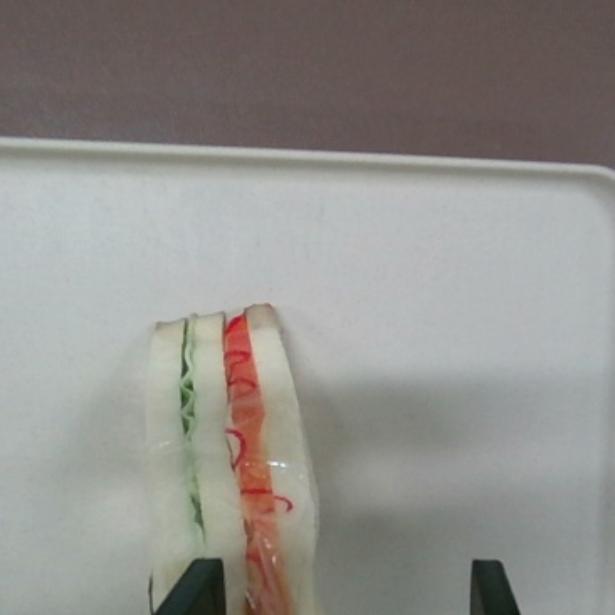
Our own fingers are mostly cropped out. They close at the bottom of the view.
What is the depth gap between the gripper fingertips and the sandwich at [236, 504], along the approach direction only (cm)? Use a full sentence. For the fingertips to be even with the sandwich at [236, 504], the arm must advance 4.5 centimetres.
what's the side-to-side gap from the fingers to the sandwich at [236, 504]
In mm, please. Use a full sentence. Laterally, the sandwich at [236, 504] lies away from the gripper tips by 39 millimetres left.
